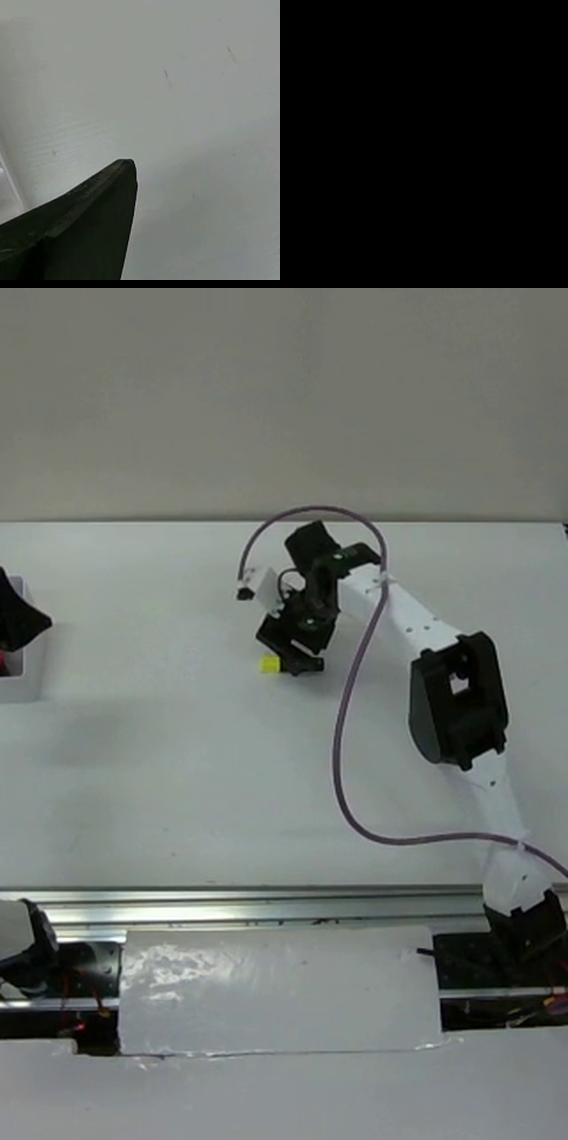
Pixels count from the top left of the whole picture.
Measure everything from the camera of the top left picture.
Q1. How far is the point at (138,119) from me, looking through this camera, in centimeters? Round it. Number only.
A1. 39

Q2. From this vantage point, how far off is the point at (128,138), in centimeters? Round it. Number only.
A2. 38

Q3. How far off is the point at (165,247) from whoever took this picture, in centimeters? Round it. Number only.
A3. 37

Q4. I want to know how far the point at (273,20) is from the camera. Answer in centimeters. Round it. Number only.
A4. 42

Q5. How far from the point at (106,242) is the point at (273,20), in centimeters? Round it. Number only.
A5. 36

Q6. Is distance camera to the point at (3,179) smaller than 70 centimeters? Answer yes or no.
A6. Yes

